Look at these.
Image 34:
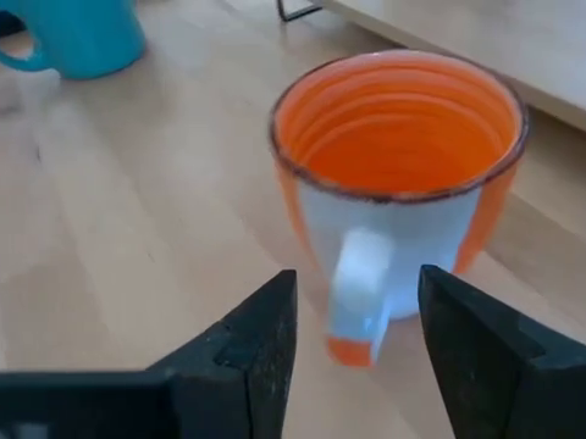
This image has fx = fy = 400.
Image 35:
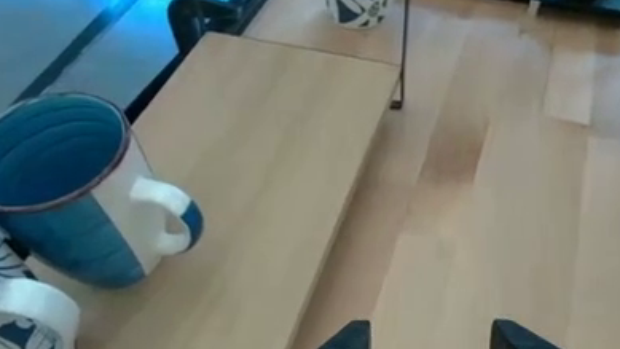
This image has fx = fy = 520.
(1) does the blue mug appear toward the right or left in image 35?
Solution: Left.
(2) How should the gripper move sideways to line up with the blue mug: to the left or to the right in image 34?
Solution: Left.
